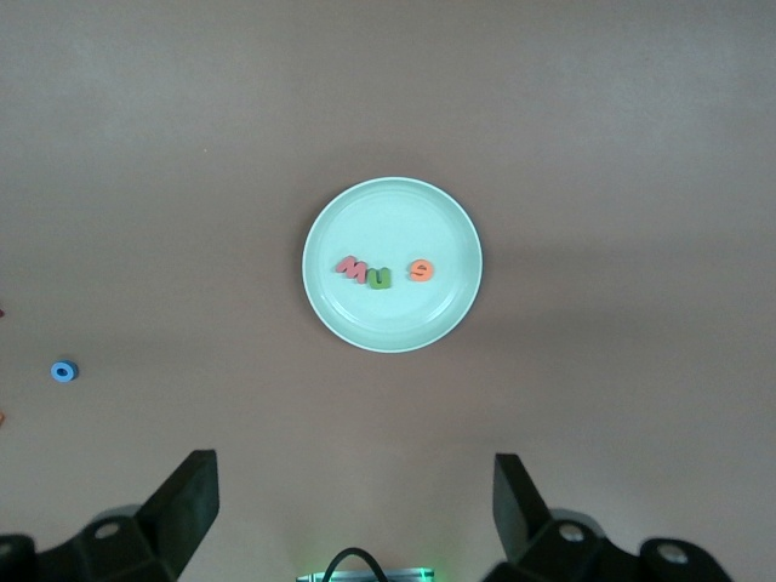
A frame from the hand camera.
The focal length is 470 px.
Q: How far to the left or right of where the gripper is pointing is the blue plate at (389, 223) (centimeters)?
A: 1.3 right
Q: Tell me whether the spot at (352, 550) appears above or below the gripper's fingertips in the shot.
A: below
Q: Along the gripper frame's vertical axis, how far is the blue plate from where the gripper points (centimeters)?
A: 9.4 up
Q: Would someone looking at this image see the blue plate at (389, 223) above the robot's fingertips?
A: yes
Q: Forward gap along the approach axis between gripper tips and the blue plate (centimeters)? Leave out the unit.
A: 37.1
